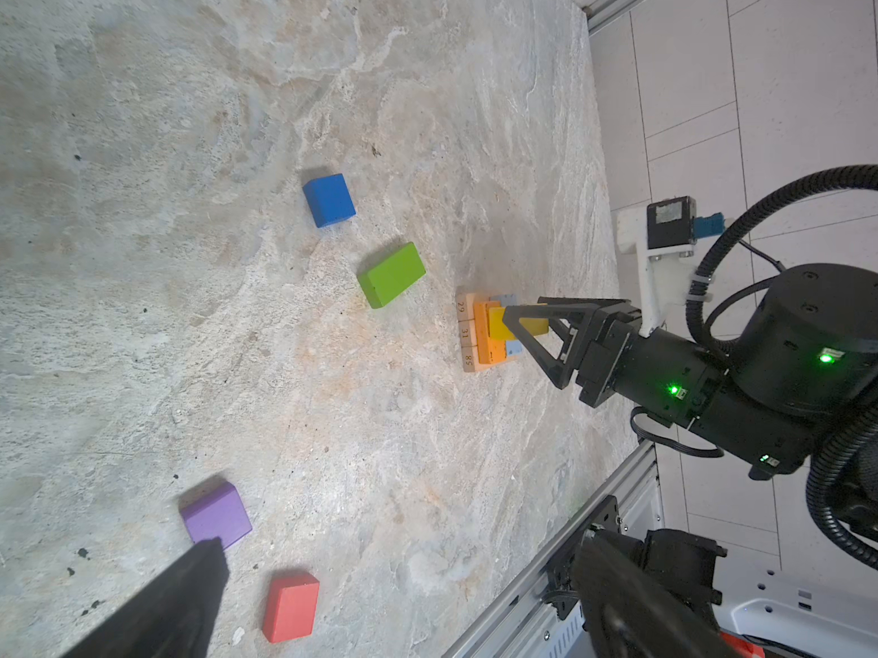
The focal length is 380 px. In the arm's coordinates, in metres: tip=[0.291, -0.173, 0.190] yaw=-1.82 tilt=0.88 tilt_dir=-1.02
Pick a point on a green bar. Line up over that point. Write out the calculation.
Green bar: at (388, 279)
Where the gripper would land: (204, 463)
Gap right in the picture ≈ 0.129 m
Gap up in the picture ≈ 0.127 m
Picture right, in the arm's axes = (cos(yaw), sin(yaw)) = (cos(-1.82), sin(-1.82)) = (-0.247, -0.969)
Picture up, in the arm's axes = (-sin(yaw), cos(yaw)) = (0.969, -0.247)
Move = gap right · picture right + gap up · picture up = 0.129 · (-0.247, -0.969) + 0.127 · (0.969, -0.247) = (0.091, -0.156) m
Target = tip + move = (0.291, -0.173) + (0.091, -0.156) = (0.382, -0.329) m
Distance to move = √(0.091² + (-0.156)²) = 0.181 m
Already lined up (within 0.02 m)? 0.181 ≥ 0.02, so no
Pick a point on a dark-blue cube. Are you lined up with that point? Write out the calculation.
Dark-blue cube: at (325, 191)
Where the gripper would land: (204, 463)
Gap right in the picture ≈ 0.065 m
Gap up in the picture ≈ 0.177 m
Picture right, in the arm's axes = (cos(yaw), sin(yaw)) = (cos(-1.82), sin(-1.82)) = (-0.247, -0.969)
Picture up, in the arm's axes = (-sin(yaw), cos(yaw)) = (0.969, -0.247)
Move = gap right · picture right + gap up · picture up = 0.065 · (-0.247, -0.969) + 0.177 · (0.969, -0.247) = (0.155, -0.107) m
Target = tip + move = (0.291, -0.173) + (0.155, -0.107) = (0.446, -0.280) m
Distance to move = √(0.155² + (-0.107)²) = 0.188 m
Lined up (within 0.02 m)? 0.188 ≥ 0.02, so no
